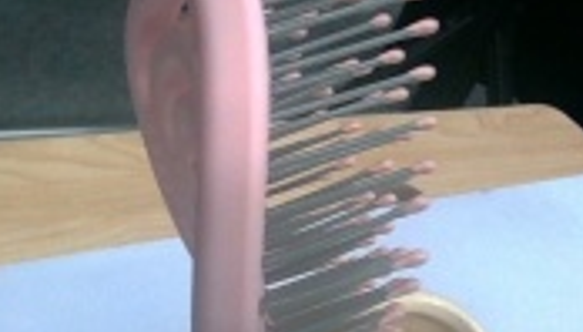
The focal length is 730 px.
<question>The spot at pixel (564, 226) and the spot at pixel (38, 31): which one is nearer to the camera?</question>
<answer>the spot at pixel (564, 226)</answer>
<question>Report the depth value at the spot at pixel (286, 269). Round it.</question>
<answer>9 cm</answer>
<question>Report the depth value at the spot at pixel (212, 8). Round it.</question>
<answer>8 cm</answer>
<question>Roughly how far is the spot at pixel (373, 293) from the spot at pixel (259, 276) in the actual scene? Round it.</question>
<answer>2 cm</answer>
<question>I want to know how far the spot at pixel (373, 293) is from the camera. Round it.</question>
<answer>9 cm</answer>
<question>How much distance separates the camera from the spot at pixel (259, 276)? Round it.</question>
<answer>8 cm</answer>
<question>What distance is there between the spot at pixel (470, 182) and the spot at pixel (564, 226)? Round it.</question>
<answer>7 cm</answer>
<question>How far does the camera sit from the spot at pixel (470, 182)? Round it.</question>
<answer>50 cm</answer>
